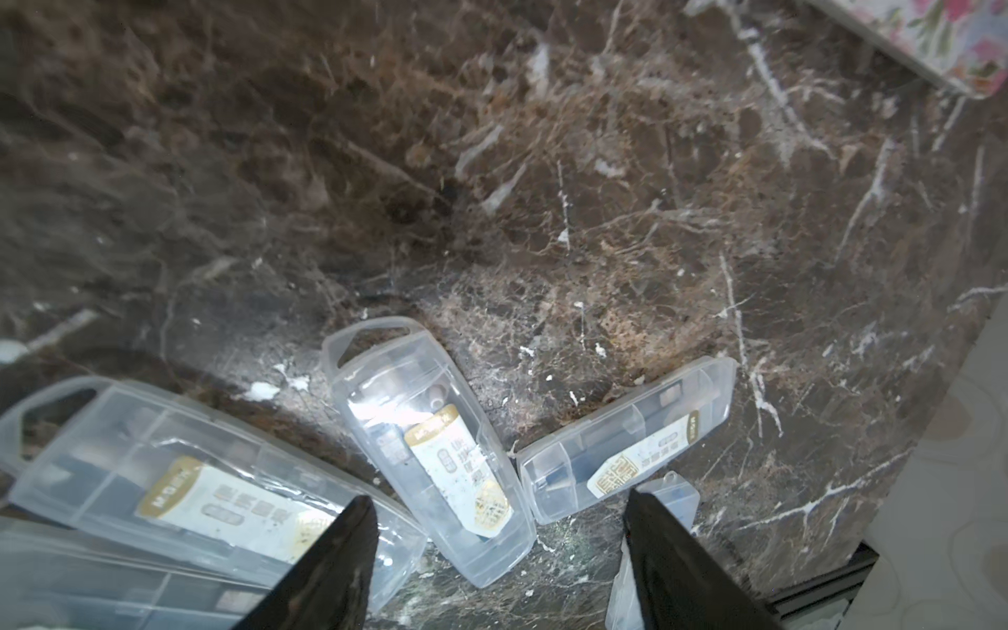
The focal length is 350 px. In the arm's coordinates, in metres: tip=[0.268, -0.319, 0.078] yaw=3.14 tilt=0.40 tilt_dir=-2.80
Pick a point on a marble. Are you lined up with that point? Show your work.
Marble: at (628, 187)
Spot straight below the gripper: (453, 411)
Gap right in the image ≈ 0.087 m
Gap up in the image ≈ 0.077 m
Image right, in the arm's axes = (cos(yaw), sin(yaw)) = (cos(3.14), sin(3.14)) = (-1.000, 0.002)
Image up, in the arm's axes = (-sin(yaw), cos(yaw)) = (-0.002, -1.000)
Move = gap right × image right + gap up × image up = 0.087 × (-1.000, 0.002) + 0.077 × (-0.002, -1.000) = (-0.087, -0.077) m
New position = tip + move = (0.268, -0.319) + (-0.087, -0.077) = (0.181, -0.396) m
Length of the move = √((-0.087)² + (-0.077)²) = 0.116 m
Lined up (within 0.02 m)? 0.116 ≥ 0.02, so no
